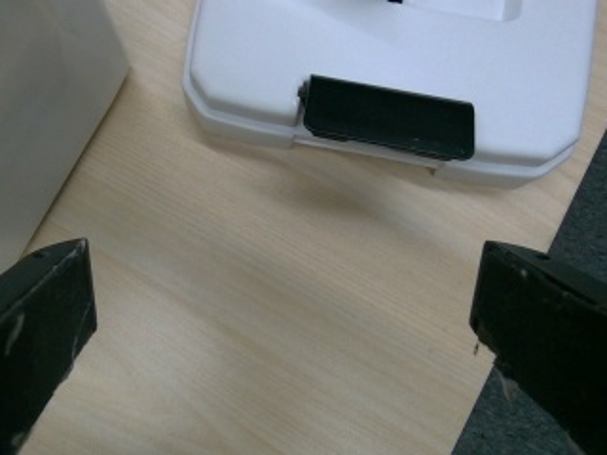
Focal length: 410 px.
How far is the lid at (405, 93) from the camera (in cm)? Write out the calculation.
Actual span ≈ 17.3 cm
Edge pixels: (184, 93), (587, 93)
Apparent span = 587 - 184 = 403 px
Distance from the camera = focal length · actual span / apparent span = 410 · 17.3 / 403 = 17.6 cm
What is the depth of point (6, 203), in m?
0.163
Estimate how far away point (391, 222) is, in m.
0.195
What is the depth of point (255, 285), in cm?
19.3
